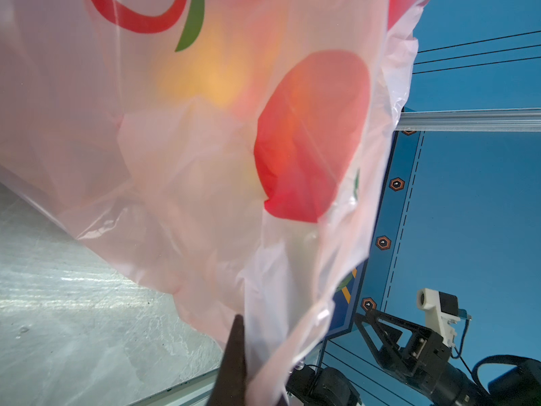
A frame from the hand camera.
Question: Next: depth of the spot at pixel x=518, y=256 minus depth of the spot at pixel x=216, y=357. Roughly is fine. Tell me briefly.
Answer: 332 mm more distance.

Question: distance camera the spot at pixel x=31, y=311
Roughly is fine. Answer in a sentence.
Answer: It's roughly 142 mm from the lens.

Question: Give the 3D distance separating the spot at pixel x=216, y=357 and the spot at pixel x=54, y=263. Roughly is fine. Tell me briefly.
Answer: Estimated: 255 mm.

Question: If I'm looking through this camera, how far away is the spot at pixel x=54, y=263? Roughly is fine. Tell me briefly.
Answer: 147 mm or so.

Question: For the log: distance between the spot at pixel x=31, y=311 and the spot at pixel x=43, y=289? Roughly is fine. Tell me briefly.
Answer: Close to 15 mm.

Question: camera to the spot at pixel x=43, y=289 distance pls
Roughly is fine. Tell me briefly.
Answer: About 145 mm from the camera.

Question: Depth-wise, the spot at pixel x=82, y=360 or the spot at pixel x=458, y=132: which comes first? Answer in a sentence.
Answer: The spot at pixel x=82, y=360 is nearer the lens.

